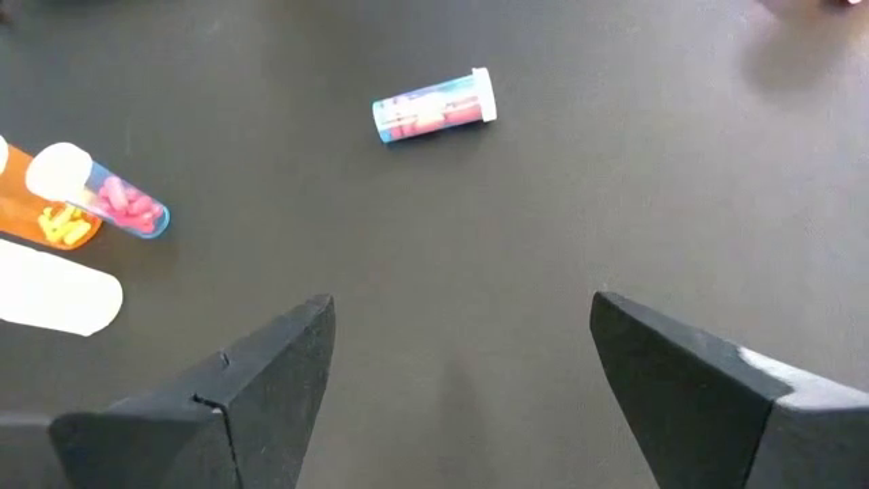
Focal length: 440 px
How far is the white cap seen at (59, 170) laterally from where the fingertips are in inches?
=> 7 to the left
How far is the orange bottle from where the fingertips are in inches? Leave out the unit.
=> 10
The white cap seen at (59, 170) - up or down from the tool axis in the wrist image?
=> up
